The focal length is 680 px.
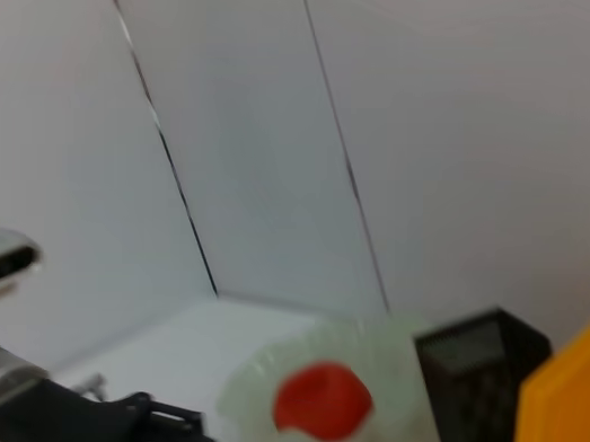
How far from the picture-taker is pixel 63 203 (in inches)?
38.15

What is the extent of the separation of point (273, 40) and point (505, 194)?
12.54 inches

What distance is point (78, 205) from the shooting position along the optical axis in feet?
3.218

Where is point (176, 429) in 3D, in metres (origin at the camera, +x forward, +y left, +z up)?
(0.455, 0.079, -0.139)

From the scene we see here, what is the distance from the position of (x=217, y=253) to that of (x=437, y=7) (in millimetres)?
576

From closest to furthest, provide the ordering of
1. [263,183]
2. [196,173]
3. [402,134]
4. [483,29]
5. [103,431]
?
1. [103,431]
2. [483,29]
3. [402,134]
4. [263,183]
5. [196,173]

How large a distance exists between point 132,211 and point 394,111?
0.504 m

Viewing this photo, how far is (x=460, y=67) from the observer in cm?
59.6

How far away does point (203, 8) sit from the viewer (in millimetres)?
848

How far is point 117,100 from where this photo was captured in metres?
1.011

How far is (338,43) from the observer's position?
27.34 inches

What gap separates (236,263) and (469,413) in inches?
24.27

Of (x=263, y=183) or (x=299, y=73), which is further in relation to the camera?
(x=263, y=183)

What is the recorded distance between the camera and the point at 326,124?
75.3 centimetres

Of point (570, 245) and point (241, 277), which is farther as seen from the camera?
point (241, 277)

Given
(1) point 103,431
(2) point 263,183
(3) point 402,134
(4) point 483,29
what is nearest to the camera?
(1) point 103,431

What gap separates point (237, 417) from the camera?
59.1cm

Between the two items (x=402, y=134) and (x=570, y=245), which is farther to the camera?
(x=402, y=134)

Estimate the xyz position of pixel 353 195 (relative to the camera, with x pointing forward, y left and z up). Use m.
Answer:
(0.764, -0.066, 0.028)

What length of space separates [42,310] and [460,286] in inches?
23.18

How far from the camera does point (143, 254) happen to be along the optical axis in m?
1.043

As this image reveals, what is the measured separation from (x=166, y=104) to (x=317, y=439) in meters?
0.606

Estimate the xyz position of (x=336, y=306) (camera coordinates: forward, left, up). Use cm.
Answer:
(87.0, -5.3, -10.9)
